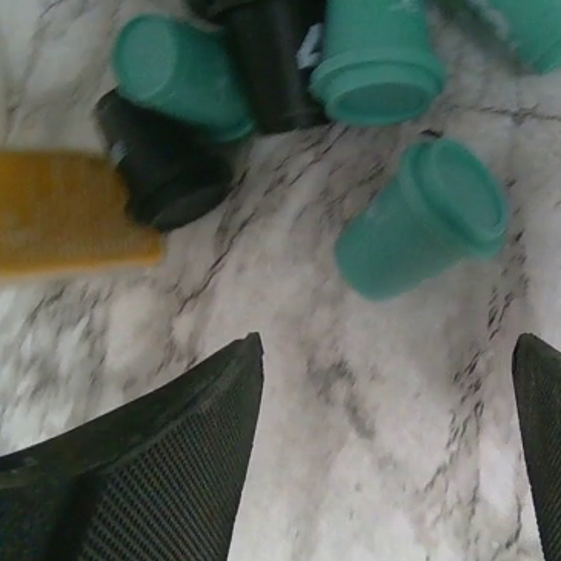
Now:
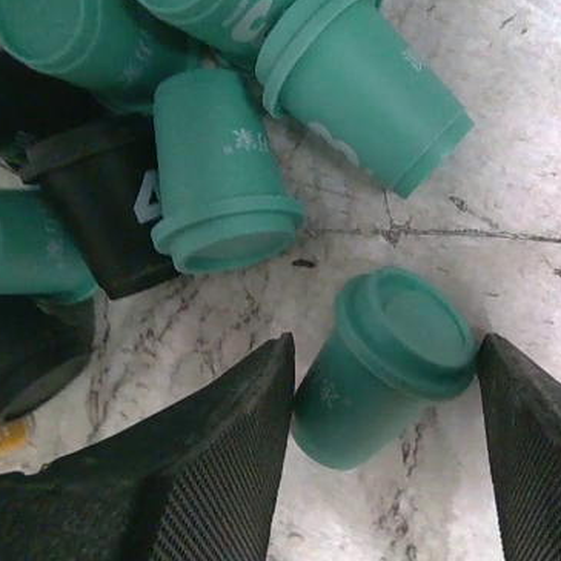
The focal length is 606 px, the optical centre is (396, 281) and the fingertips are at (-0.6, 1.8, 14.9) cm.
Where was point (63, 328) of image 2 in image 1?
[211, 158]
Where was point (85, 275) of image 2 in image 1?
[240, 115]
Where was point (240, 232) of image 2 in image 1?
[390, 81]
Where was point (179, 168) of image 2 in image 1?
[346, 18]
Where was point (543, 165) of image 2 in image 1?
out of view
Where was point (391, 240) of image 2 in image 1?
[516, 122]
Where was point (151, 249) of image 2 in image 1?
[305, 92]
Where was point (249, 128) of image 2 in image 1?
out of view
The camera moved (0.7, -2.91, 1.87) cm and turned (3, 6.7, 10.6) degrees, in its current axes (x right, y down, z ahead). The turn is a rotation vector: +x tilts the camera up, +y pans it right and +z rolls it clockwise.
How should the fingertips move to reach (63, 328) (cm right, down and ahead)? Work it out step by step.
In image 1: (211, 158)
Lens distortion: small
Corrected for the turn = (211, 158) rotated by (-3, -6.7, -10.6) degrees = (115, 230)
Parallax in y = 230 − 328 = -98 px
Pixels from centre = 230 − 281 = -51 px
Depth = (focal length × move down − pixels from centre × move ahead) ÷ parallax = (606 × (-2.91) − (-51) × 1.87) ÷ (-98) = (-1763.46 − (-95.37)) ÷ (-98) = -1668.09 ÷ (-98) = 17.0 cm
Right of the camera = (x − centre x) × depth ÷ focal length = (63 − 396) × 17.0 ÷ 606 = -9.3 cm
Down from the camera = (y − centre y) × depth ÷ focal length = (328 − 281) × 17.0 ÷ 606 = 1.3 cm
Offset = (right, down, depth) − fingertips = (-9.3, 1.3, 17.0) − (-0.6, 1.8, 14.9) = (-8.7, -0.5, 2.1) cm
Between the fingers? no
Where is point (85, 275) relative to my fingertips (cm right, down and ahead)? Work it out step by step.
In image 1: (240, 115)
Lens distortion: small
Corrected for the turn = (240, 115) rotated by (-3, -6.7, -10.6) degrees = (138, 181)
Parallax in y = 181 − 275 = -94 px
Pixels from centre = 181 − 281 = -100 px
Depth = (focal length × move down − pixels from centre × move ahead) ÷ parallax = (606 × (-2.91) − (-100) × 1.87) ÷ (-94) = (-1763.46 − (-187)) ÷ (-94) = -1576.46 ÷ (-94) = 16.8 cm
Right of the camera = (x − centre x) × depth ÷ focal length = (85 − 396) × 16.8 ÷ 606 = -8.6 cm
Down from the camera = (y − centre y) × depth ÷ focal length = (275 − 281) × 16.8 ÷ 606 = -0.2 cm
Offset = (right, down, depth) − fingertips = (-8.6, -0.2, 16.8) − (-0.6, 1.8, 14.9) = (-8.0, -2.0, 1.9) cm
Between the fingers? no
